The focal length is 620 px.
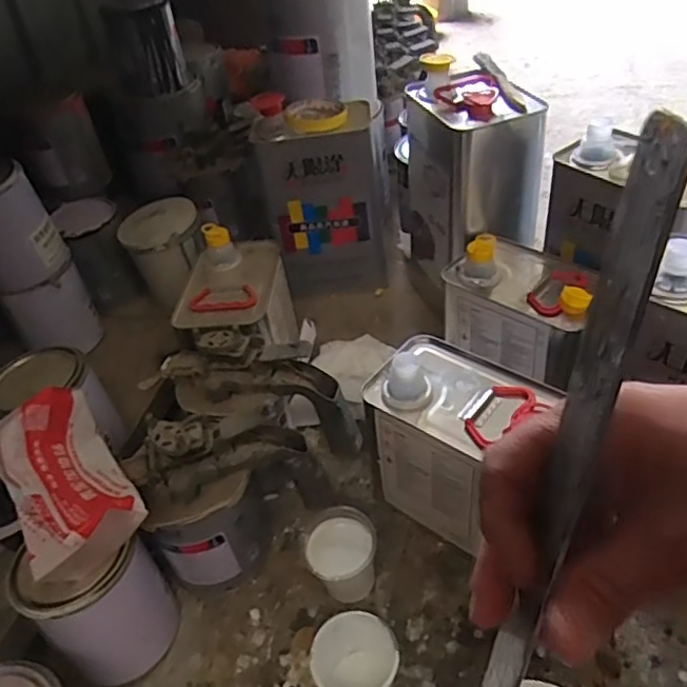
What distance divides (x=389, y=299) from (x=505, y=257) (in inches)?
9.75

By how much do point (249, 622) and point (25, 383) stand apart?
0.327 meters

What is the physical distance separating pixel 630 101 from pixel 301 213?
2.969 feet

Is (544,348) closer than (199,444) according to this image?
No

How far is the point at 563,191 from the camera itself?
2.243 feet

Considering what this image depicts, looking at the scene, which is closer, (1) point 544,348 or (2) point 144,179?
(1) point 544,348

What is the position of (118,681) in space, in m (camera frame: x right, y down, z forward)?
(-0.202, 0.303, 0.558)

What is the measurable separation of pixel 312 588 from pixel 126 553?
192 mm

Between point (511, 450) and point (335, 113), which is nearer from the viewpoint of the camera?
point (511, 450)

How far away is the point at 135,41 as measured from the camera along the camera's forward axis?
38.40 inches

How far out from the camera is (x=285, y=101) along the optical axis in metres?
0.831

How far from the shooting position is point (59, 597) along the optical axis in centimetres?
49.3

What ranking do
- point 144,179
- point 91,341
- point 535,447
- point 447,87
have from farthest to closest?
point 144,179 > point 91,341 > point 447,87 > point 535,447

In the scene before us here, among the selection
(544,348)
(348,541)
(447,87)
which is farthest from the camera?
(447,87)

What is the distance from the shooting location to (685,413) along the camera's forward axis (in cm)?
19.8

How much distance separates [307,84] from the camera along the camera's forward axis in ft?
3.082

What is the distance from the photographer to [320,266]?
0.921m

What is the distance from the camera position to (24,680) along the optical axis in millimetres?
448

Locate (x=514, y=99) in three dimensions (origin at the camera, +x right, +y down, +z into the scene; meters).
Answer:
(0.201, -0.286, 0.730)

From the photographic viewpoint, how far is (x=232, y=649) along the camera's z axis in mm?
578

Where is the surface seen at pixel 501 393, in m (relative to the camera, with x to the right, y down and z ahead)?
(0.146, 0.046, 0.576)

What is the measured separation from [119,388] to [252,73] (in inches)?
29.69

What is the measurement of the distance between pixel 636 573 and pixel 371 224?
739 mm
